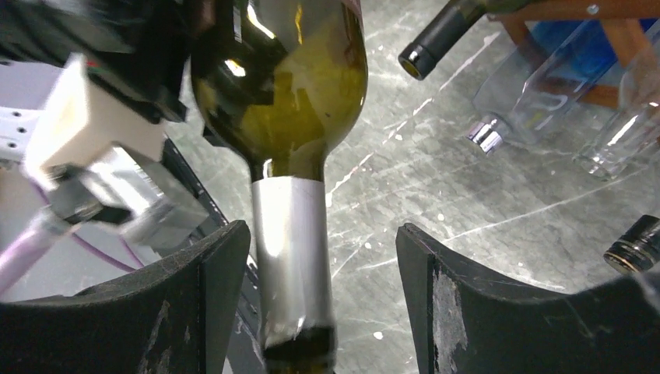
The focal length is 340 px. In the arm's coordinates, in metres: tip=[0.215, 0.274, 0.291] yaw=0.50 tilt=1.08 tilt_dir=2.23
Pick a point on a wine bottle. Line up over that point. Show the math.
Wine bottle: at (427, 42)
Spot straight below the gripper: (323, 227)
Offset right in the picture: about 0.048 m
Offset up in the picture: about 0.155 m
Picture right, in the arm's axes = (cos(yaw), sin(yaw)) = (cos(0.50), sin(0.50)) = (0.878, 0.479)
Picture up, in the arm's axes = (-sin(yaw), cos(yaw)) = (-0.479, 0.878)
Move = offset right * picture right + offset up * picture up = 0.048 * (0.878, 0.479) + 0.155 * (-0.479, 0.878) = (-0.032, 0.159) m
Target = tip + move = (0.215, 0.274) + (-0.032, 0.159) = (0.183, 0.433) m
Length of the move = sqrt((-0.032)^2 + 0.159^2) = 0.162 m
Already lined up (within 0.02 m)? 0.162 >= 0.02, so no
